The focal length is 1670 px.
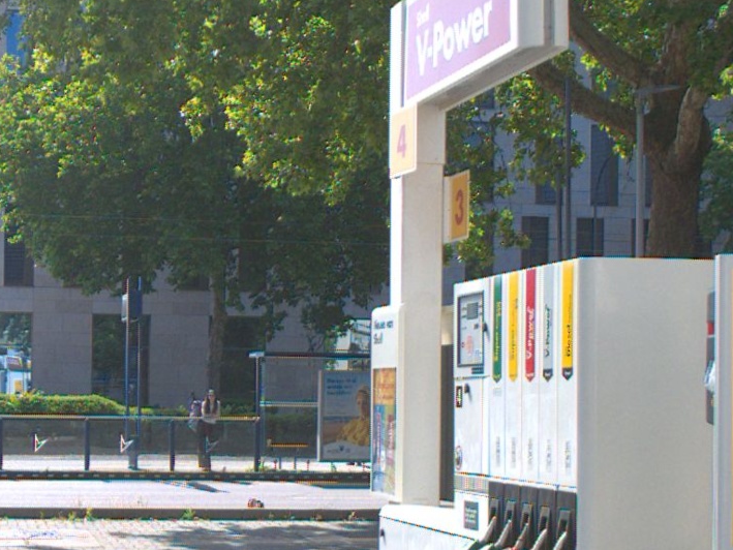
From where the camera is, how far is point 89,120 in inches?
2077

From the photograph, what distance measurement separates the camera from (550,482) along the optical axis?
5753mm

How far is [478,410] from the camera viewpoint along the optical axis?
6462 millimetres

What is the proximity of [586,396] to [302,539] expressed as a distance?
13.1 metres

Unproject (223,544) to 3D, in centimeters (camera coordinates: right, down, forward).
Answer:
(-151, 273, 1762)

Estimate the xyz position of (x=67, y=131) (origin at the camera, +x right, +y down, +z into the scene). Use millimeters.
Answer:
(-9562, -4415, 53144)

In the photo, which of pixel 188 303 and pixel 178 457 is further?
pixel 188 303

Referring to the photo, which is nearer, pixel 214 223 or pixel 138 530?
pixel 138 530

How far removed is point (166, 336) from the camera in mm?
70880

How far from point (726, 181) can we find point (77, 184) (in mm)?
24704

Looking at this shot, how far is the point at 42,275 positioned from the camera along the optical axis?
6980cm

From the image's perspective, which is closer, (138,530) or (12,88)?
(138,530)

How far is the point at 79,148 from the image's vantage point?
53784 mm

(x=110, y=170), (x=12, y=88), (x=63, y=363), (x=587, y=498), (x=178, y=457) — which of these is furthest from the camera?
(x=63, y=363)

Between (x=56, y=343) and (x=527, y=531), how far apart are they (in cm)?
6527

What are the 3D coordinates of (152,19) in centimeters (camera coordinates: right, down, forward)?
(-252, -288, 1968)

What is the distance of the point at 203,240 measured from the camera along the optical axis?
5468 centimetres

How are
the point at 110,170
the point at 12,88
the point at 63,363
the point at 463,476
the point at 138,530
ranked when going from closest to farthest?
the point at 463,476
the point at 138,530
the point at 110,170
the point at 12,88
the point at 63,363

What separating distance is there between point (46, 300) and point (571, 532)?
65730mm

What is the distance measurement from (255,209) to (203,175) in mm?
3156

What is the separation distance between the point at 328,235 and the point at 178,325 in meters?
16.1

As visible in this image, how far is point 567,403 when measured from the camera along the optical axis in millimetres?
5657

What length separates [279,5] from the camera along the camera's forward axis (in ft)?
68.9
